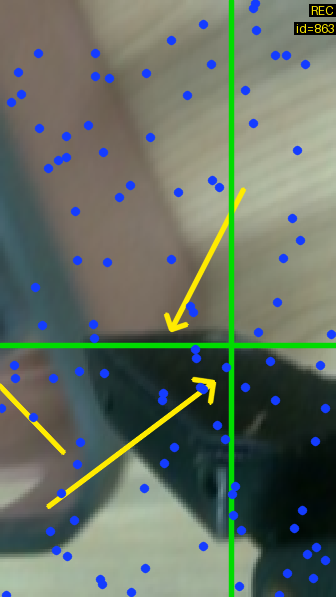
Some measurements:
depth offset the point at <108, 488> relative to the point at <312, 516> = 4.1 inches.
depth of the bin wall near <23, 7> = 7.5 inches.
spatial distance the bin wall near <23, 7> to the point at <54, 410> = 5.9 inches.
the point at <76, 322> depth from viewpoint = 6.6 inches.
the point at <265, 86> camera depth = 8.1 inches.
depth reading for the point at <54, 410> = 10.6 inches.
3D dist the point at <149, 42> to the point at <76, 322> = 4.1 inches.
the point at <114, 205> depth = 8.1 inches.
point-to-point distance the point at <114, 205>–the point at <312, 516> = 5.7 inches.
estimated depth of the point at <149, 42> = 8.5 inches.
